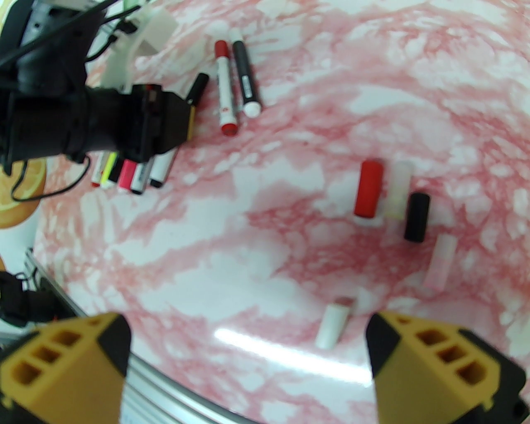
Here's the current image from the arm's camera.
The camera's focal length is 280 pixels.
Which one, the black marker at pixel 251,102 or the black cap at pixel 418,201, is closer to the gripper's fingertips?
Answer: the black cap
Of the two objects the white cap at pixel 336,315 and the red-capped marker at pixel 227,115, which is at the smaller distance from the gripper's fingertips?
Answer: the white cap
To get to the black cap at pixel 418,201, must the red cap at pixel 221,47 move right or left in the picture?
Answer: right
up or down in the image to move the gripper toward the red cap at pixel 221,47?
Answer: up
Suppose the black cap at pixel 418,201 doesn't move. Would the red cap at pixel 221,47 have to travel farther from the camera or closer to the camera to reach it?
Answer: closer
